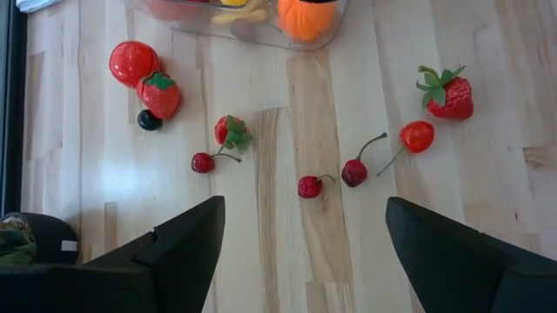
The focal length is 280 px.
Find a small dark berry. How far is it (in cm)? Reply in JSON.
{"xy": [150, 120], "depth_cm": 32.1}
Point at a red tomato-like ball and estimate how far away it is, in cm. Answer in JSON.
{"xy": [132, 63], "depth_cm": 31.3}
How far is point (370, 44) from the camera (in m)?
0.254
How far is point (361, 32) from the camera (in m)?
0.258
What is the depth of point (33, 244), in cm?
31.5
